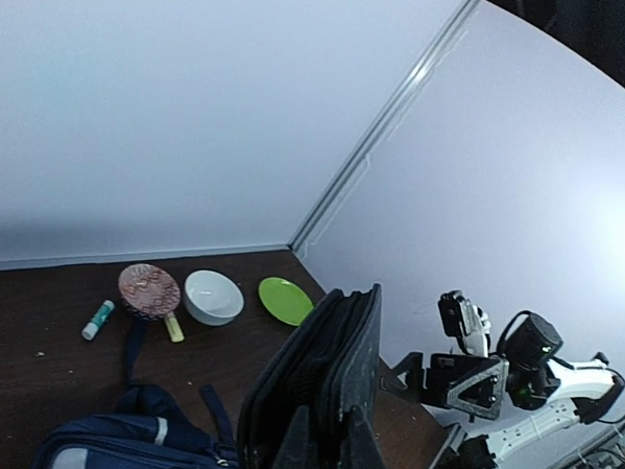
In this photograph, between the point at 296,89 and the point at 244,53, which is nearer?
the point at 244,53

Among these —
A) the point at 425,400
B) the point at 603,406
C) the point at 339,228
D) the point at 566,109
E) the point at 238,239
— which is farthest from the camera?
the point at 339,228

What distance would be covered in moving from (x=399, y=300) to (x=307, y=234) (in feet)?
1.16

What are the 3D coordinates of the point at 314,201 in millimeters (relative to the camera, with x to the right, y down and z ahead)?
(6, -99, 1038)

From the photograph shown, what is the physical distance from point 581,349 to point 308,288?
0.73m

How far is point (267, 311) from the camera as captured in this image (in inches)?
31.15

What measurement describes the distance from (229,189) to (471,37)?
2.453 feet

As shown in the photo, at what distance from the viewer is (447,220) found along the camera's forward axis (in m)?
0.85

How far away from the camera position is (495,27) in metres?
0.74

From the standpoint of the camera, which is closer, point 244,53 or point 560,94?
point 244,53

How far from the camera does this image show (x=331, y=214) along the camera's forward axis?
106.7cm

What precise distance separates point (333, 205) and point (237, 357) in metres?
0.57

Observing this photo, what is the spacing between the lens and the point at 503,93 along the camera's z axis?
2.436ft

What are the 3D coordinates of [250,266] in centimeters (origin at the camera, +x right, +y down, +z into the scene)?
(-15.8, 8.3, 89.1)

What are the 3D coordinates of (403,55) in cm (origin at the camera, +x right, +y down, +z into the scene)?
(23.0, -46.0, 80.6)

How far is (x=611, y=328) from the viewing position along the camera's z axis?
0.58 metres

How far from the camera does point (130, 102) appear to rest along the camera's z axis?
47.9 centimetres

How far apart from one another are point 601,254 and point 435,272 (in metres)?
0.43

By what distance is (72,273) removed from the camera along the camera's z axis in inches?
21.48

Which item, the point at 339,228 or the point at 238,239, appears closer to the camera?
the point at 238,239

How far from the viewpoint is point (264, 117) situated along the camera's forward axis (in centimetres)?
68.8

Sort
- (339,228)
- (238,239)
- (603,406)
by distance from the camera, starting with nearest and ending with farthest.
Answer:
(603,406) < (238,239) < (339,228)

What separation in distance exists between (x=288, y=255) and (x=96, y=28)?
79.5 centimetres
